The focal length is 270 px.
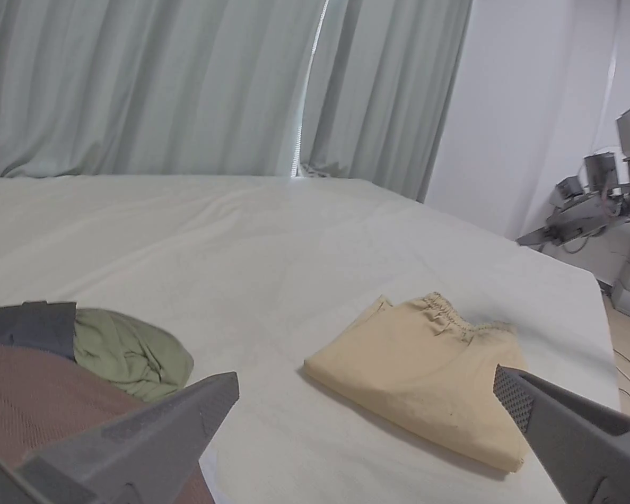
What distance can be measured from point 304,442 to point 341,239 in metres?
0.529

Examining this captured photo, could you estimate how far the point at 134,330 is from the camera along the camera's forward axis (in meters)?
0.269

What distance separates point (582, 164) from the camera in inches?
65.76

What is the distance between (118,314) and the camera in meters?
0.294

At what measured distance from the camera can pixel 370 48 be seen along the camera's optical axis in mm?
1298

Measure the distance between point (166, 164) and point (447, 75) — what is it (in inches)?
81.82

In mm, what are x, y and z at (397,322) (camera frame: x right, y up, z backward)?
(115, -102, -374)

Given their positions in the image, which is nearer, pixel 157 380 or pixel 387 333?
pixel 157 380

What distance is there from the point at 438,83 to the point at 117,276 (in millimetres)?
2279

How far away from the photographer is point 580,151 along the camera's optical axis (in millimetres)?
1646

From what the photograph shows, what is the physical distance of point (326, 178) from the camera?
1.597 meters

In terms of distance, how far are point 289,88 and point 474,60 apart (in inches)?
64.91

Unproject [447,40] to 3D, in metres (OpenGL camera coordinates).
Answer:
(0.961, 1.630, -1.590)

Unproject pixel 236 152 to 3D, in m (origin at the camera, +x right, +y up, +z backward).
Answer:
(-0.373, 0.456, -1.231)

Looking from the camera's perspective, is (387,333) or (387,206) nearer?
(387,333)

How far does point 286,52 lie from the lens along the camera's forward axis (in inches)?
43.29

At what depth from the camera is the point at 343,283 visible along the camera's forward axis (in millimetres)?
506

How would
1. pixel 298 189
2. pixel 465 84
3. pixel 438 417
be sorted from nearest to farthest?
pixel 438 417 < pixel 298 189 < pixel 465 84

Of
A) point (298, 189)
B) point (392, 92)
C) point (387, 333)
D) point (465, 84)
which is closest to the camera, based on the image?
point (387, 333)

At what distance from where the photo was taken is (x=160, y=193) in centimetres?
81.2

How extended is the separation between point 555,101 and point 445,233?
6.409ft

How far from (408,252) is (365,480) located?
57.5 cm

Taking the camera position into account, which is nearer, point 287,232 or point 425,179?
point 287,232
